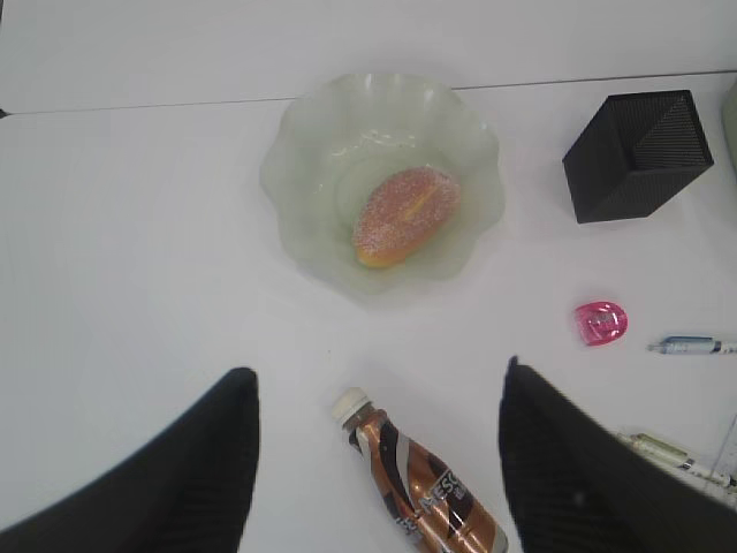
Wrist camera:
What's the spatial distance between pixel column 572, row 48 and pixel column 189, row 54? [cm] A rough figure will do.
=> 41
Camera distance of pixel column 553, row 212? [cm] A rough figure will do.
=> 55
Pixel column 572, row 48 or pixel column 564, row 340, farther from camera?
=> pixel column 572, row 48
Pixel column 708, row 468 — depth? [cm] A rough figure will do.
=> 48
